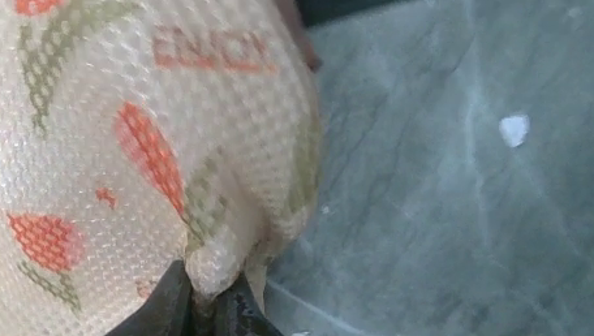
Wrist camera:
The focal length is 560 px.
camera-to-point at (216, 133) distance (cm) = 11.6
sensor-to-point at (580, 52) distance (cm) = 20.3
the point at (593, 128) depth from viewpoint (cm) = 20.2
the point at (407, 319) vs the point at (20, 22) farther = point at (407, 319)
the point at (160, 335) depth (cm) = 9.2
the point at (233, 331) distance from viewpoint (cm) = 9.5
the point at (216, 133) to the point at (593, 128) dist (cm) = 14.5
